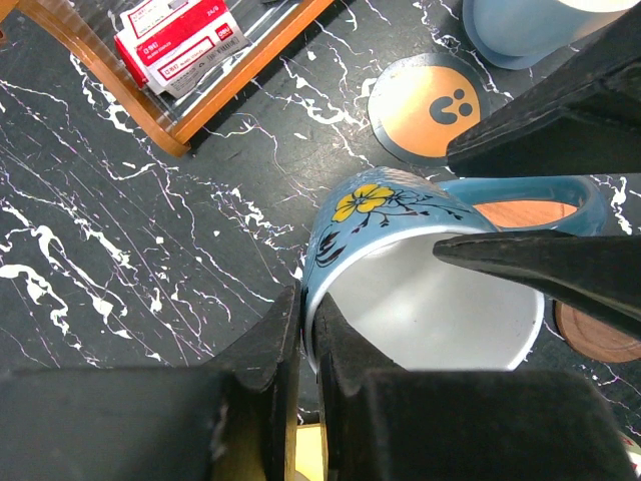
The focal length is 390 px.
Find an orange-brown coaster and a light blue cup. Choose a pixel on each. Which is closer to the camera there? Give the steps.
Orange-brown coaster: pixel (428, 97), depth ≈ 29.1 cm
Light blue cup: pixel (435, 315), depth ≈ 17.3 cm
Depths: 17.3 < 29.1
Answer: light blue cup
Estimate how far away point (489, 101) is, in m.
0.289
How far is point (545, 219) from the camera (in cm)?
29.4
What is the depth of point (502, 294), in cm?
14.7
